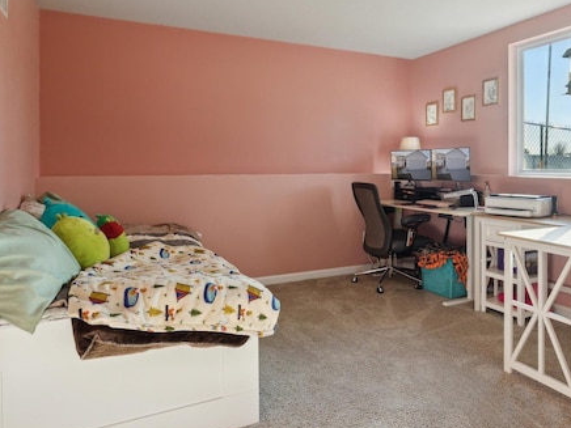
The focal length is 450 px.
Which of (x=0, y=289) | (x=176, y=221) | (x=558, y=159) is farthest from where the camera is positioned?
(x=176, y=221)

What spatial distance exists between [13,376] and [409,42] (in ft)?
13.6

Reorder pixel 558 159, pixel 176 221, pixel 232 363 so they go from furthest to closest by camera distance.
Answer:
pixel 176 221, pixel 558 159, pixel 232 363

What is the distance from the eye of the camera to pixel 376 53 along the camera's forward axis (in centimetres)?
483

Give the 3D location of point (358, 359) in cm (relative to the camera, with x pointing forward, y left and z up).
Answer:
(270, -44, -87)

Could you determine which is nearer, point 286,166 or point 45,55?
point 45,55

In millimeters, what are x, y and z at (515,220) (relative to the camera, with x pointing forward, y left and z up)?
(3088, -1666, -49)

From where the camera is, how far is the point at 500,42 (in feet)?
12.5

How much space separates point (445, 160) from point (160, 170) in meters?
2.67

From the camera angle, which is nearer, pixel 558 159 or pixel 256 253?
pixel 558 159

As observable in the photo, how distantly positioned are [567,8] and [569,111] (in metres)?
0.80

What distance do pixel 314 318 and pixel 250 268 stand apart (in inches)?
46.1

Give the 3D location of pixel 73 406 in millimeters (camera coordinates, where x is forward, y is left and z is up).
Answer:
(1828, 787, -721)

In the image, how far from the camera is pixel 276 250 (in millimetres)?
4506

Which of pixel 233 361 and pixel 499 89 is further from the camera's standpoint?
pixel 499 89

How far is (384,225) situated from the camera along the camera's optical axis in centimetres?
397

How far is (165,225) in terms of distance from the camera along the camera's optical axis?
12.6ft

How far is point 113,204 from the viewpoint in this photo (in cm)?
395

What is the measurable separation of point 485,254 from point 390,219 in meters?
1.29

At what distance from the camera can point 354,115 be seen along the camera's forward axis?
192 inches

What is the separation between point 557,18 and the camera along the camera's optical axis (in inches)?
129

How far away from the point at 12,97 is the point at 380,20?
9.11 ft

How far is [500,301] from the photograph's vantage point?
341cm
